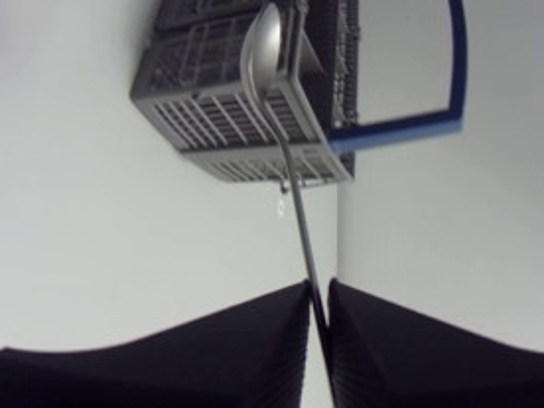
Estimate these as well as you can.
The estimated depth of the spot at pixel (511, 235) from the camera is 67 cm.
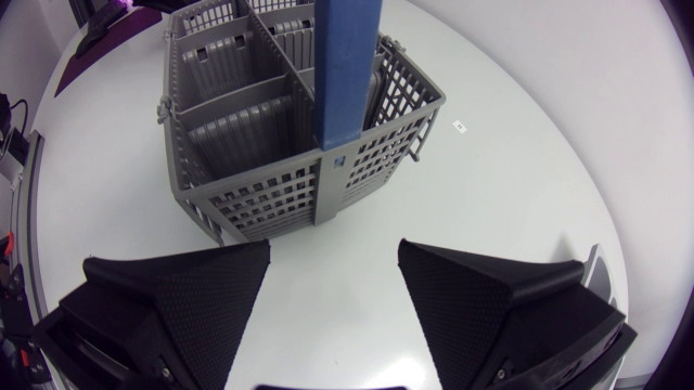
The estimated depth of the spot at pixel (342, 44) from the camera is 7 cm.
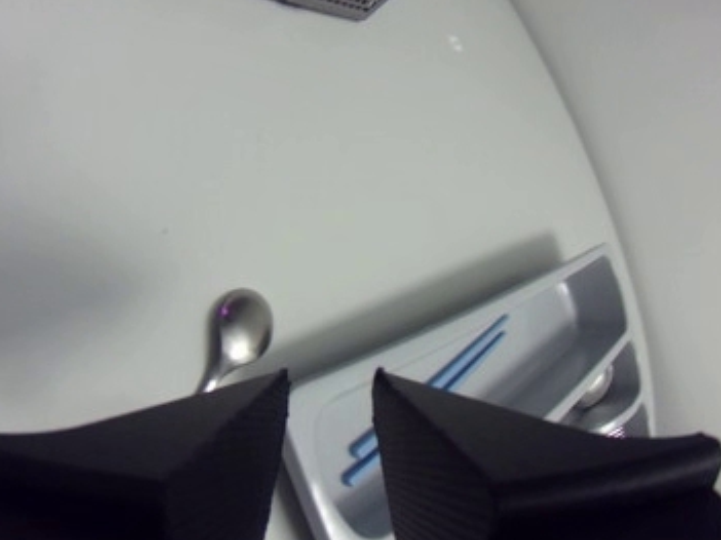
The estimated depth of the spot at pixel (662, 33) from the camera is 49 cm.
